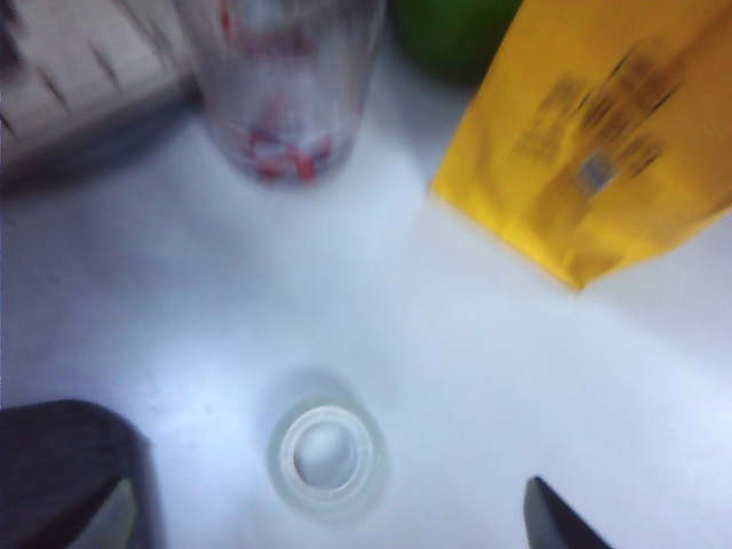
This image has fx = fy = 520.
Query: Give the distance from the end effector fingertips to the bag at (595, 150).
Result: The bag at (595, 150) is 6.1 in away.
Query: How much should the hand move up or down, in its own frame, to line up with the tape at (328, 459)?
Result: Move the gripper 3.7 in down.
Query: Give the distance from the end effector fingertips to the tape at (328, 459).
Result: The tape at (328, 459) is 5.1 in away.
